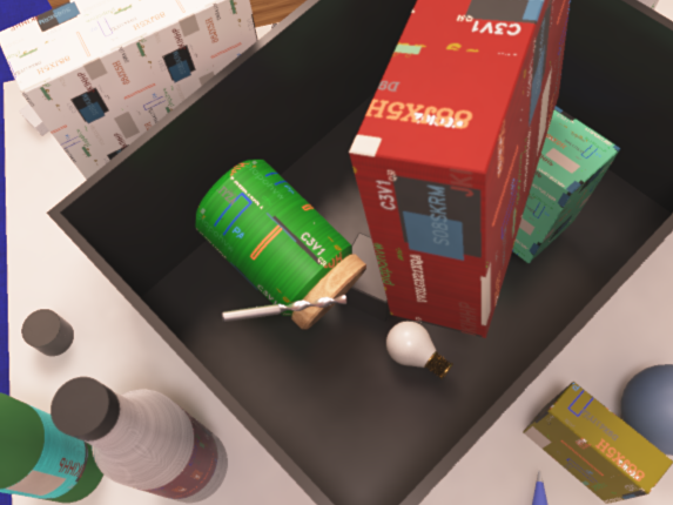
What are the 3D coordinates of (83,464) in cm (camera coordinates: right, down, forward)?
(-19.2, 16.1, 50.0)

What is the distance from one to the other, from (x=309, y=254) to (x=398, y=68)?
17.9 cm

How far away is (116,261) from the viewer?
53.5 cm

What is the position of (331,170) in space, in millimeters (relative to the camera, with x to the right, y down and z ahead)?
(-5, -77, 645)

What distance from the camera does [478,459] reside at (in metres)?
0.532

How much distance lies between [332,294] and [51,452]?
0.222 meters

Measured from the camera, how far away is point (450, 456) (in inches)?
14.61

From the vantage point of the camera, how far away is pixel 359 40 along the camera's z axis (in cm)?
59.5

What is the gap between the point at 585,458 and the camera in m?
0.476

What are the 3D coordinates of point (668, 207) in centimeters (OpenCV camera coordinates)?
(29.0, -3.9, 60.8)

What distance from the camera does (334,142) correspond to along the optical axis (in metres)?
0.658

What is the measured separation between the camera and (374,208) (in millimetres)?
346

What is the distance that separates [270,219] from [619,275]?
9.10 inches

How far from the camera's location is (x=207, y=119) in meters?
0.504

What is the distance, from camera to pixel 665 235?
420 millimetres
